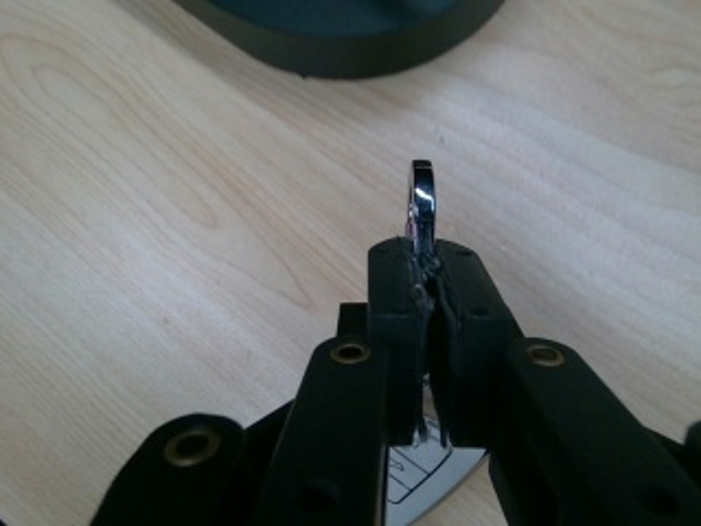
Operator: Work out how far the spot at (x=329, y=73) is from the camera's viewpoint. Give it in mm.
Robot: Approx. 183 millimetres
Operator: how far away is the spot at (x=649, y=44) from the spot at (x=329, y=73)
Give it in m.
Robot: Approx. 0.125 metres
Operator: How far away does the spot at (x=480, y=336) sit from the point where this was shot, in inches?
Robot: Approx. 3.0 inches
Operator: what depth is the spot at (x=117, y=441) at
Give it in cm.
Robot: Approx. 18.2 centimetres
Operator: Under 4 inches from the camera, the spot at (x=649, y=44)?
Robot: No
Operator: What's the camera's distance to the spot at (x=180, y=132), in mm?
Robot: Approx. 194 millimetres
